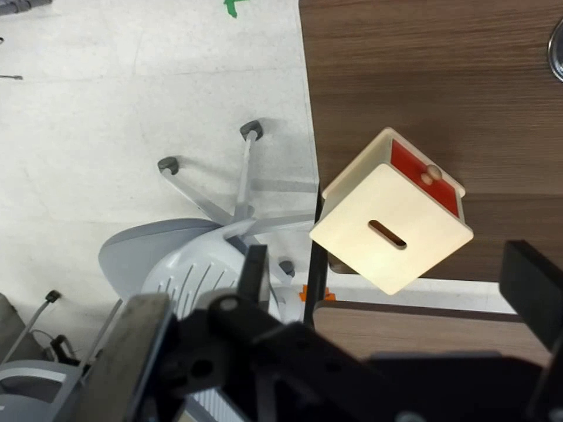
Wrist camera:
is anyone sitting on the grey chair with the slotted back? No, nobody is sitting on it.
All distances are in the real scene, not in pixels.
What distance is there between point (x=312, y=21) and point (x=26, y=213)? Roughly is fine. Say it as you would aloud. Two hundred eight centimetres
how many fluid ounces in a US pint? There are 16 US fluid ounces in a US pint.
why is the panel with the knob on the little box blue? It isn't blue, the panel with the knob is red.
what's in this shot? A wrist-camera view of a dark wood-grain tabletop with a small pale wooden box that has a red panel and a slot in its top, next to a light floor with a grey office chair, with dark gripper parts along the bottom.
